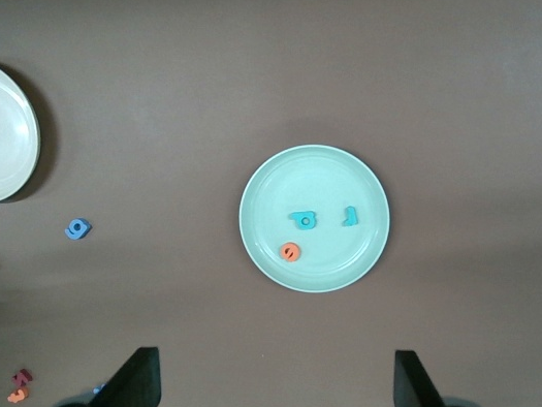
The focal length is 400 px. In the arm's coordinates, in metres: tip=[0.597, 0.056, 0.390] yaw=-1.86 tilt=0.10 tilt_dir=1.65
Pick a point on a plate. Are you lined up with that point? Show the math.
Plate: pixel (315, 198)
Spot straight below the gripper: (322, 214)
Error right in the picture ≈ -0.009 m
Error up in the picture ≈ 0.021 m
Picture right, in the arm's axes = (cos(yaw), sin(yaw)) = (cos(-1.86), sin(-1.86)) = (-0.285, -0.958)
Picture up, in the arm's axes = (-sin(yaw), cos(yaw)) = (0.958, -0.285)
Move = error right × picture right + error up × picture up = -0.009 × (-0.285, -0.958) + 0.021 × (0.958, -0.285) = (0.023, 0.003) m
Goal = tip + move = (0.597, 0.056) + (0.023, 0.003) = (0.620, 0.059) m
Distance to move = √(0.023² + 0.003²) = 0.023 m
Lined up (within 0.02 m)? 0.023 ≥ 0.02, so no
